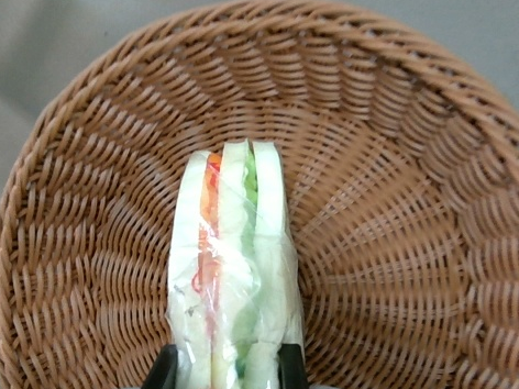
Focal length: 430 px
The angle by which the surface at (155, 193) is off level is 8°.
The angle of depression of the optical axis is 79°.
